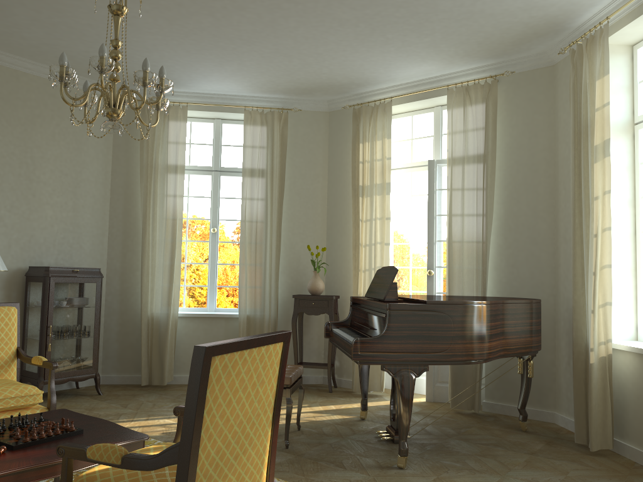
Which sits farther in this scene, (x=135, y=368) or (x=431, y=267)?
(x=135, y=368)

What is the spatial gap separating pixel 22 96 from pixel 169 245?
2.25 meters

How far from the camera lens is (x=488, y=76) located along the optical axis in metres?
5.92

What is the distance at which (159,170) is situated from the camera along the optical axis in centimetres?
677

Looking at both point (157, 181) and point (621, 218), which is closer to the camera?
point (621, 218)

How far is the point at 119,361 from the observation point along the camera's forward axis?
6.72 m

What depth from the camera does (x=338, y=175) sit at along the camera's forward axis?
7.08 meters

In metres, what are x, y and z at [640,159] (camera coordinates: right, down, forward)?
(2.70, -0.69, 4.71)

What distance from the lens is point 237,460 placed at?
214 centimetres

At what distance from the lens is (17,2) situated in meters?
4.72

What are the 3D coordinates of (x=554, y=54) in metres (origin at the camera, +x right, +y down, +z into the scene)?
(2.27, -1.81, 5.42)

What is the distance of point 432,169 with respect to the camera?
20.6ft

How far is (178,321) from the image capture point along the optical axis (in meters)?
6.84

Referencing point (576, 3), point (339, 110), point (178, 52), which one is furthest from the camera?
point (339, 110)

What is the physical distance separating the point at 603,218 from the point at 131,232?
5.17m

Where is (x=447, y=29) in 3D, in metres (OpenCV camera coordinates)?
(1.14, -1.92, 5.04)

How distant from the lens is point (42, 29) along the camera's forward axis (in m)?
5.24

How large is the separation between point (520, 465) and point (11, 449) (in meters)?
3.28

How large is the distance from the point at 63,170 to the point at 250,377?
17.0 feet

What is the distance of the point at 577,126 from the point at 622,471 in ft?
9.02

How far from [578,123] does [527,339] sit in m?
1.90

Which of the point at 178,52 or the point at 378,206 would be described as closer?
the point at 178,52

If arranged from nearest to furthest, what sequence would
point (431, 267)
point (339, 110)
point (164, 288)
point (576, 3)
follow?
point (576, 3) → point (431, 267) → point (164, 288) → point (339, 110)
